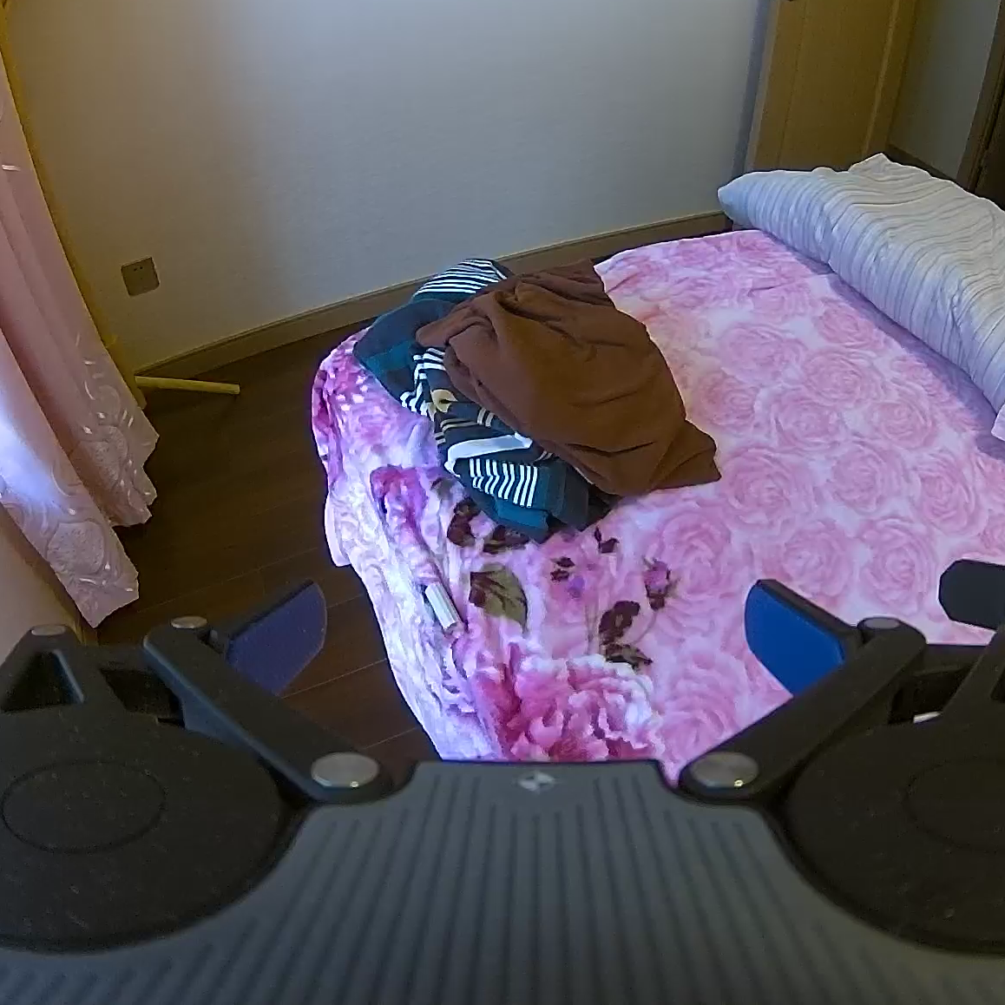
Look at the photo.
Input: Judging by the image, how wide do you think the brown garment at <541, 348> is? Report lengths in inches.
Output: Maybe 10.9 inches.
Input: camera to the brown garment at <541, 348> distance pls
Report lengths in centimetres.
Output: I'd say 63.1 centimetres.
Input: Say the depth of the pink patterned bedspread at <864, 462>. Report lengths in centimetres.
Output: Approximately 74.4 centimetres.
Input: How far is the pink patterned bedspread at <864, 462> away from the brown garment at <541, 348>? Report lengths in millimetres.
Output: Roughly 433 millimetres.
